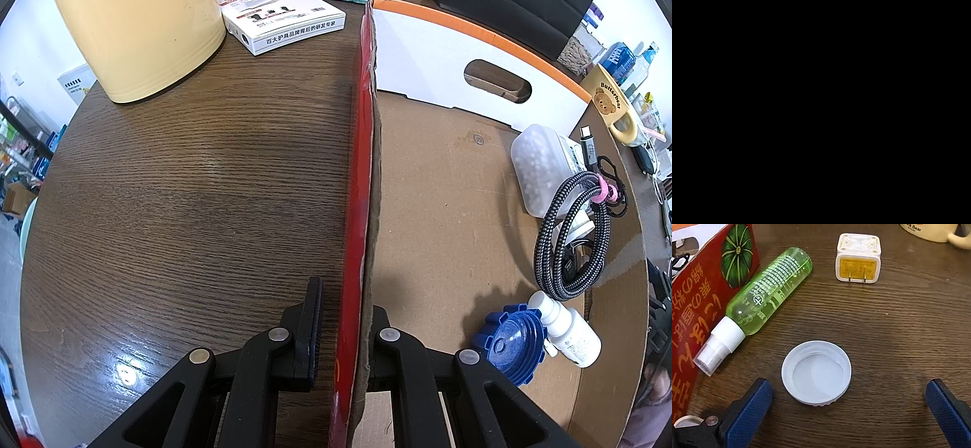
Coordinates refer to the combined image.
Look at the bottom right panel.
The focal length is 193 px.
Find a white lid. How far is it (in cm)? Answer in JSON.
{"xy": [816, 372], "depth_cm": 11.8}
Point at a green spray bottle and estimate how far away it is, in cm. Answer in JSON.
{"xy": [767, 293], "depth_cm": 13.3}
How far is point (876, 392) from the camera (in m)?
0.12
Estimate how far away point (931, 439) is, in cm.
9.8
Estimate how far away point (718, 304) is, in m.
0.13
